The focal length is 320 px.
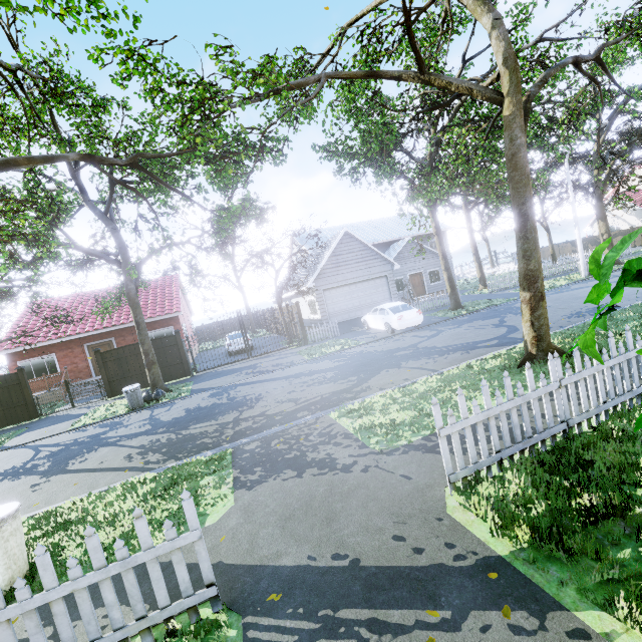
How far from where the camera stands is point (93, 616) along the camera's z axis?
2.77 meters

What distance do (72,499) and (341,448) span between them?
209 inches

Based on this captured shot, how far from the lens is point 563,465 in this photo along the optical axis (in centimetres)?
373

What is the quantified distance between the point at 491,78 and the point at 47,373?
26.2 meters

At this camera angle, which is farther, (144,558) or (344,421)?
(344,421)

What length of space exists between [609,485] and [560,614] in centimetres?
174

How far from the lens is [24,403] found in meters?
15.2

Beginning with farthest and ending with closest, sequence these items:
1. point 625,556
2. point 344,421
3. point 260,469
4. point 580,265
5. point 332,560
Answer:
point 580,265, point 344,421, point 260,469, point 332,560, point 625,556

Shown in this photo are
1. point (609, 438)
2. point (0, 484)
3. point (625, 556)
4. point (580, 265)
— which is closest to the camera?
point (625, 556)

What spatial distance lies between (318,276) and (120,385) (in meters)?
12.9

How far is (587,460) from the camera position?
150 inches

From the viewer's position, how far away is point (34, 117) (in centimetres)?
1088

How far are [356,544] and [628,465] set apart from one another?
3.11 meters

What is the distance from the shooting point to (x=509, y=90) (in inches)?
284

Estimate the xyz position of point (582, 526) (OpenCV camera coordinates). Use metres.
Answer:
(2.43, 1.90, 2.98)

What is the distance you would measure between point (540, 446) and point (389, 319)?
12.3 m

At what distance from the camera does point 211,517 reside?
459 centimetres

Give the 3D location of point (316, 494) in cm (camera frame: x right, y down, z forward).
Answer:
(-6, 244, 453)

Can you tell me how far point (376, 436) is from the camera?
585 centimetres

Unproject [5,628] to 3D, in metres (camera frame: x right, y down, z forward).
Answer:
(-2.54, 2.48, 2.59)

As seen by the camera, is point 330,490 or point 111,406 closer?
point 330,490

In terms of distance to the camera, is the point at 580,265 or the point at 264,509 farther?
the point at 580,265

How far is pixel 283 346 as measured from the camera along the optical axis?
2039 centimetres
